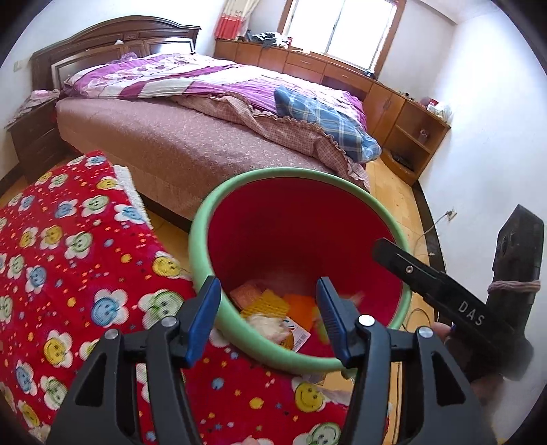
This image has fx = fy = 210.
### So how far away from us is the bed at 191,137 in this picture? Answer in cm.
55.0 centimeters

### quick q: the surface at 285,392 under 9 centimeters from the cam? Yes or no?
No

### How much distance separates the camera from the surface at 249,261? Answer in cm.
35.1 centimeters

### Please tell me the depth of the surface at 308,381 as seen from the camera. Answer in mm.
133 millimeters

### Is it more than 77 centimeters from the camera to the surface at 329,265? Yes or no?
No

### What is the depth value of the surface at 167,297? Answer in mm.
143 millimeters

